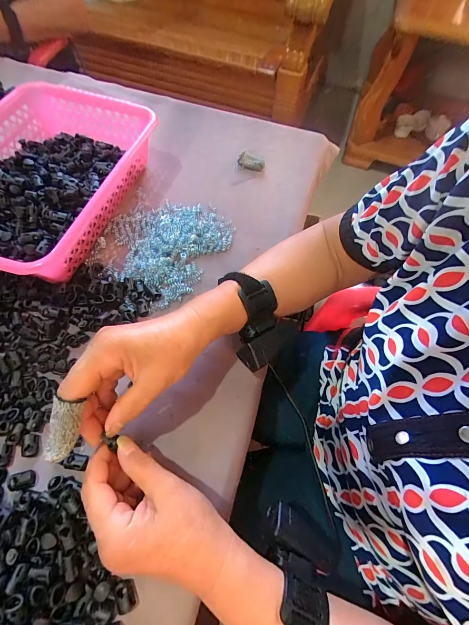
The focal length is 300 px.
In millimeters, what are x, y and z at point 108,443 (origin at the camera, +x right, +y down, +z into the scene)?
(-104, 108, 249)

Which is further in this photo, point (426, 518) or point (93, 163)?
point (93, 163)

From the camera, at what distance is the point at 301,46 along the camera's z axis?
940 millimetres

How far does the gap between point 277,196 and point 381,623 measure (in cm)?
49.6

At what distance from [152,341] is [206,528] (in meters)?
0.145

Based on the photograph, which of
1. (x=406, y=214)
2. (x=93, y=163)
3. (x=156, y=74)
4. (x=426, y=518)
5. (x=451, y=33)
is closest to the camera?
(x=426, y=518)

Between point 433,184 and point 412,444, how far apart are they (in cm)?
19.6

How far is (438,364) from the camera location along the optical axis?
8.95 inches

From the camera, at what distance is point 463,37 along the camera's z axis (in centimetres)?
120.0

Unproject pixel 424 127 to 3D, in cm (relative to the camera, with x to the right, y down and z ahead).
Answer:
(80.2, -77.9, 127.2)

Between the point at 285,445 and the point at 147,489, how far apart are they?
10.26 inches

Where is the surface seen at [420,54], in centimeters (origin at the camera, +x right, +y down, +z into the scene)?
(73.7, -102.5, 119.6)

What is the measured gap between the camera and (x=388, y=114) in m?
1.275

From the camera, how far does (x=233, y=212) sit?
1.489 ft

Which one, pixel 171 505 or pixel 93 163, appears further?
pixel 93 163

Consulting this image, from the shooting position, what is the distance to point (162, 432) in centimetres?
30.7

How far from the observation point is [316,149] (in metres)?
0.536

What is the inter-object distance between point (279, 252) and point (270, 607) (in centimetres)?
30.2

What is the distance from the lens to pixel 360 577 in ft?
1.078

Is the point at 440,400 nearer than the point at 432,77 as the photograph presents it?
Yes

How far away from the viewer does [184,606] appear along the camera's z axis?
243 millimetres

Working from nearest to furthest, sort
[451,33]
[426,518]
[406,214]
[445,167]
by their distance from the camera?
1. [426,518]
2. [445,167]
3. [406,214]
4. [451,33]

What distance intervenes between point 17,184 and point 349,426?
19.74 inches
